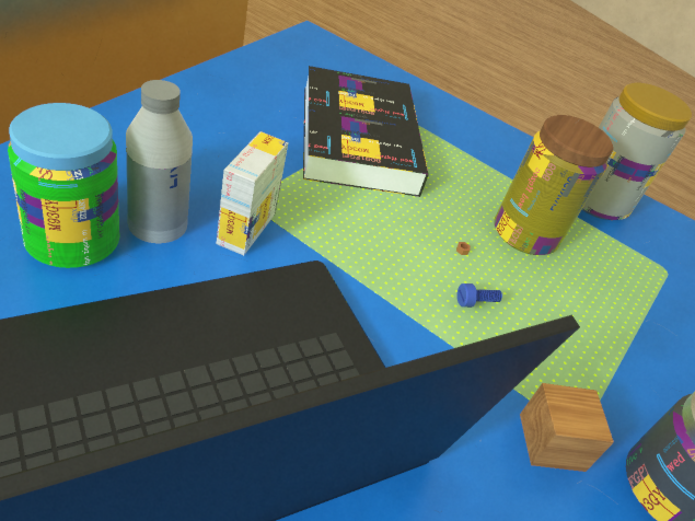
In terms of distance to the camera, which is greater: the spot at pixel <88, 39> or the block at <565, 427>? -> the spot at pixel <88, 39>
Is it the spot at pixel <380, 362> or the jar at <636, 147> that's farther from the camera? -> the jar at <636, 147>
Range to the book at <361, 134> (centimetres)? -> 74.4 centimetres
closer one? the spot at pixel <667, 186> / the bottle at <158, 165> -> the bottle at <158, 165>
